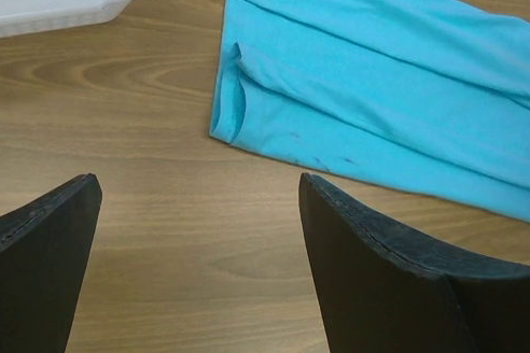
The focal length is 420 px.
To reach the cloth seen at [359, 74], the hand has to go right.
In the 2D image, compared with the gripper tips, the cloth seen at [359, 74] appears higher.
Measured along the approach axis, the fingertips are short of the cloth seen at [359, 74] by 0.206 m.
